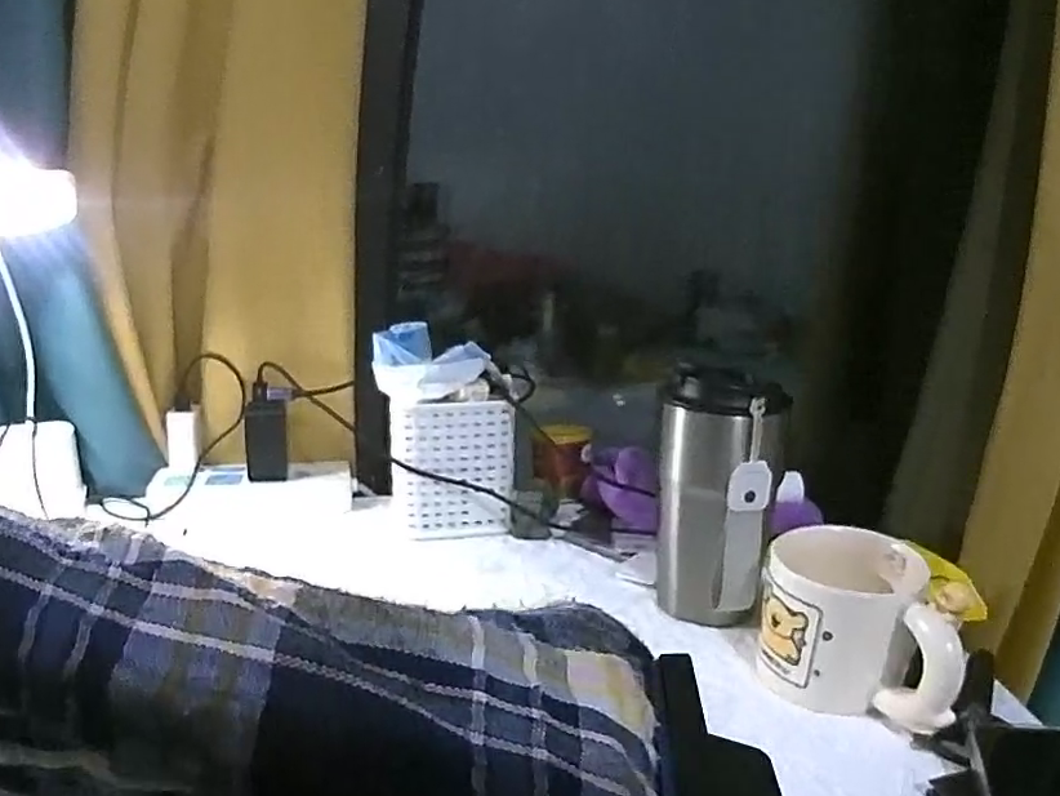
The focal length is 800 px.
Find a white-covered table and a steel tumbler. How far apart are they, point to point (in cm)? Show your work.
White-covered table: at (386, 552), depth ≈ 61.3 cm
Steel tumbler: at (721, 501), depth ≈ 49.7 cm
Offset in the image plane ≈ 25.1 cm
Depth offset = 61.3 − 49.7 = 11.6 cm
Total distance = √(offset in the image plane² + depth offset²) = √(25.1² + 11.6²) = 27.7 cm
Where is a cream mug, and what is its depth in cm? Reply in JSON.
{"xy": [844, 630], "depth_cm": 42.5}
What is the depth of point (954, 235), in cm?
74.1
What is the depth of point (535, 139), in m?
0.690
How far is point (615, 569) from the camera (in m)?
0.616
